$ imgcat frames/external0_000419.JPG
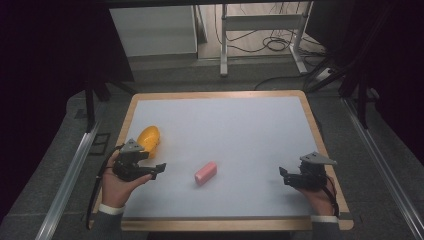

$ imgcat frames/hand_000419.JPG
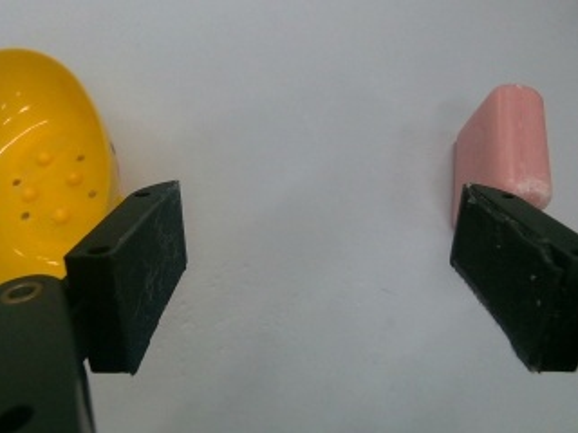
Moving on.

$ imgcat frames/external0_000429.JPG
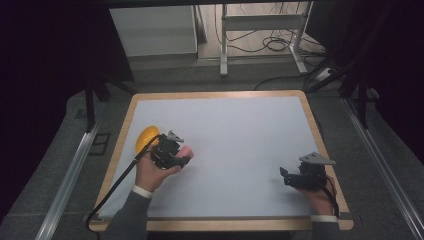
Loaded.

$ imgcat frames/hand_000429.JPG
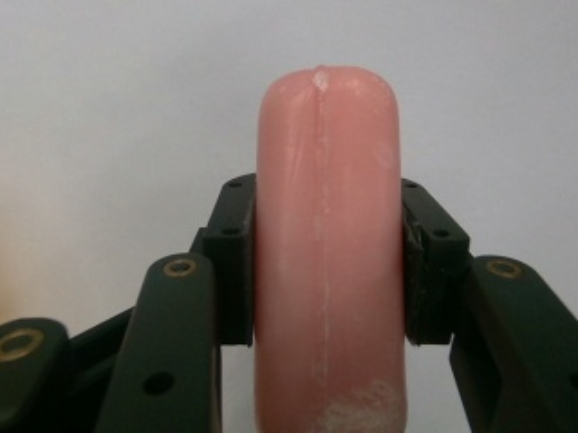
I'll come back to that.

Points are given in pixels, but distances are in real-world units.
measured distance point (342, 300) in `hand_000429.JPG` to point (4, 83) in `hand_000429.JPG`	222 mm
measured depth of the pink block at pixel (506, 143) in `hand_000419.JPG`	196 mm
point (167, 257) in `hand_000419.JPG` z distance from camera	98 mm
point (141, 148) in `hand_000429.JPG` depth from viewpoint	195 mm
